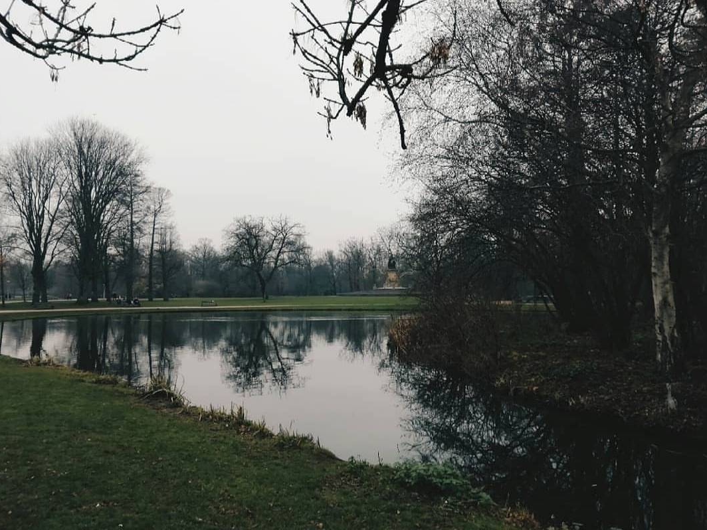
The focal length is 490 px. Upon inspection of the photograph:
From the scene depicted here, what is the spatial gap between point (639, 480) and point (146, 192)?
49621 millimetres

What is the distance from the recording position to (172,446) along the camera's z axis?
7105mm

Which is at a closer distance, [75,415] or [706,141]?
[75,415]

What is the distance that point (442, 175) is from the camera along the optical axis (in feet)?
47.1

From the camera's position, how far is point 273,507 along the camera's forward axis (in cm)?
521

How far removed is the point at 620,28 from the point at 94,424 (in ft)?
37.9

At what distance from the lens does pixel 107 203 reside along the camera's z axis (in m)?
44.3

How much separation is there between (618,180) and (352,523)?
7686 millimetres

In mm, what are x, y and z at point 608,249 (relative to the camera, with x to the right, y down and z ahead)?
(6975, -427, 13528)

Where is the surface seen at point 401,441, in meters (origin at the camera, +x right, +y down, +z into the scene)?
(0.92, 3.37, 9.44)

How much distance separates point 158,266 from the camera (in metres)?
62.7

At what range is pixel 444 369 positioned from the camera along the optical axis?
16.4 m

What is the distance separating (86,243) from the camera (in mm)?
43469

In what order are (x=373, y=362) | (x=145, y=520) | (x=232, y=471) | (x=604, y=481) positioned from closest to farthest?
(x=145, y=520) < (x=232, y=471) < (x=604, y=481) < (x=373, y=362)

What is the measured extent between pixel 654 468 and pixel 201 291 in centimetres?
7154

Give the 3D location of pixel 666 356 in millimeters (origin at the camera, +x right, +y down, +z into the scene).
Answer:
(5831, 1701, 9195)

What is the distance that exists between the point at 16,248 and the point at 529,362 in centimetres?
4582

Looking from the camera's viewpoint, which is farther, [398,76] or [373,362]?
[373,362]

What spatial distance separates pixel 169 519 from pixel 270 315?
123 ft

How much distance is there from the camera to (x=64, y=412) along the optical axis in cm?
873

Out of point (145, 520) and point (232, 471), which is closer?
point (145, 520)

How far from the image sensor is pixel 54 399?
32.0 ft

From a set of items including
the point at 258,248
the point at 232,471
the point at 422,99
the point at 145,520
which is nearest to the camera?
the point at 145,520
